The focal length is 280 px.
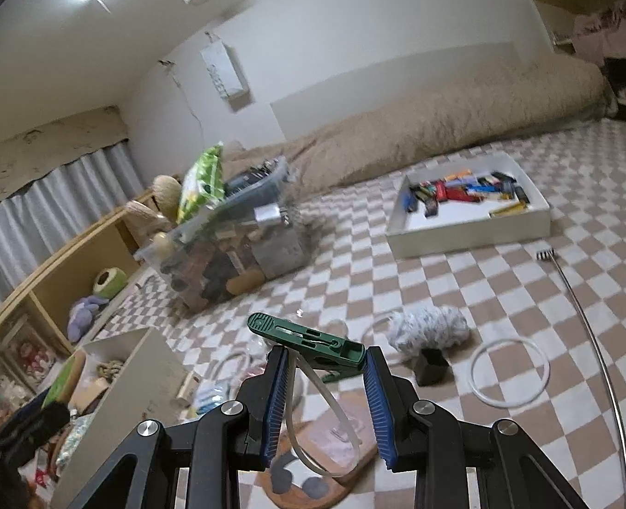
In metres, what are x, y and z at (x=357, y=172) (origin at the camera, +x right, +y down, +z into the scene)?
(0.144, -0.273, 0.910)

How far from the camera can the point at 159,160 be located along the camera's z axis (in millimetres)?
1375

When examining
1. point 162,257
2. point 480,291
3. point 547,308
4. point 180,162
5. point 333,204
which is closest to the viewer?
point 547,308

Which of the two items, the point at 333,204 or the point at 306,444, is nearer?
the point at 306,444

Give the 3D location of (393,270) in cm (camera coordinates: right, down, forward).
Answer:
(12.3, 2.4, 42.7)

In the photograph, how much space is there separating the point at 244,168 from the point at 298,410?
3.400 ft

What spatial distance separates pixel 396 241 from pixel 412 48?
3.368 ft

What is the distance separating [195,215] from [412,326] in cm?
43.2

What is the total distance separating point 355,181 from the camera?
0.930m

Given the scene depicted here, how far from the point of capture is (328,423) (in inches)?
8.63

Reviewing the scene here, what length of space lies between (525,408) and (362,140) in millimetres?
907

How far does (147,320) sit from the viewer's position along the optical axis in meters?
0.681

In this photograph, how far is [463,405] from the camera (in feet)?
0.636

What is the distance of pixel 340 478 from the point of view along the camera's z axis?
17.1 centimetres

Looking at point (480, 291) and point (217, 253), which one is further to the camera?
point (217, 253)

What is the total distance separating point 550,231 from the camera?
12.55 inches

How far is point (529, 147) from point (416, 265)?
610 millimetres

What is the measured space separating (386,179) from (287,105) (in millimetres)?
620

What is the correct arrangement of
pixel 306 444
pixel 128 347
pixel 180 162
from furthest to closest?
pixel 180 162 > pixel 128 347 > pixel 306 444

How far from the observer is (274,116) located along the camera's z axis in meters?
1.186

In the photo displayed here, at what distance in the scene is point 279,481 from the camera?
190mm

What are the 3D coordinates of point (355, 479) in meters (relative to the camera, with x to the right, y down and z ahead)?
(0.032, 0.180, 0.175)

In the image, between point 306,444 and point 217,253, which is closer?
point 306,444
